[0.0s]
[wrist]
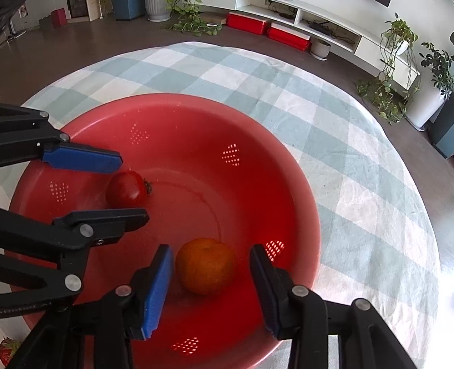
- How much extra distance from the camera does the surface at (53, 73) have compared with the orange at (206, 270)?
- 39.6in
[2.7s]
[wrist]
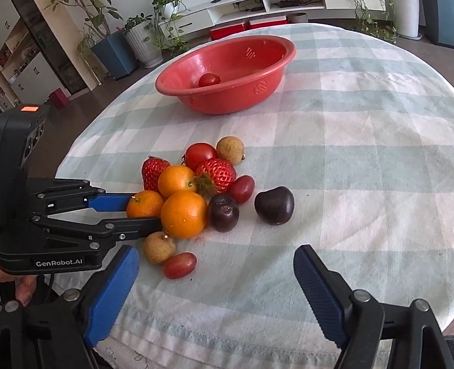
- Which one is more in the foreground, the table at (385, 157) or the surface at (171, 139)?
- the table at (385, 157)
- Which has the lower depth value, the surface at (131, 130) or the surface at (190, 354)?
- the surface at (190, 354)
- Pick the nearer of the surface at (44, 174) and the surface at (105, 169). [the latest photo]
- the surface at (105, 169)
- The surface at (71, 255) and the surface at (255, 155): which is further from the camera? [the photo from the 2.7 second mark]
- the surface at (255, 155)
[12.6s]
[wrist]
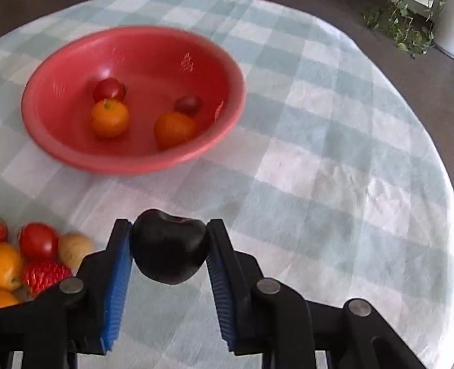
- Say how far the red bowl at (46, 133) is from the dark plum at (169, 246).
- 6.1in
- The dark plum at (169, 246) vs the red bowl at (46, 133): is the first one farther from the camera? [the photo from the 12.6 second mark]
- no
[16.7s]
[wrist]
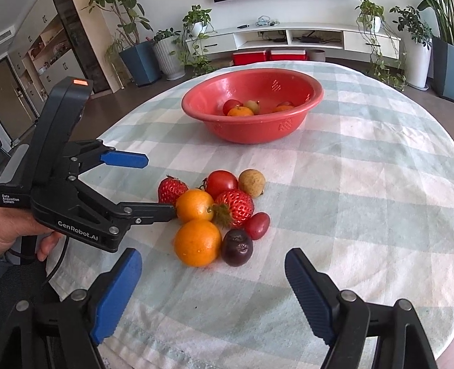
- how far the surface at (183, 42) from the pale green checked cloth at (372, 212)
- 92.2in
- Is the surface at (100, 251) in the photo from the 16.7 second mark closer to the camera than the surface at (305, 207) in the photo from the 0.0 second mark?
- no
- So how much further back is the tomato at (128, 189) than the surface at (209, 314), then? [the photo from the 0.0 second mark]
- 1.1in
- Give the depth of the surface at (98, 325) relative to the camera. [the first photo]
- 2.0in
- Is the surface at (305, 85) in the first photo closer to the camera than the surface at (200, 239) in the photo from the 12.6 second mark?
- no
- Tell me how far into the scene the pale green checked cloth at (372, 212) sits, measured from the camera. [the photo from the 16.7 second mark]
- 6.9in
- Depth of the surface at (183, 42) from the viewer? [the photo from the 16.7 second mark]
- 74.6in
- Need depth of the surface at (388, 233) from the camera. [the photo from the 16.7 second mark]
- 6.2in
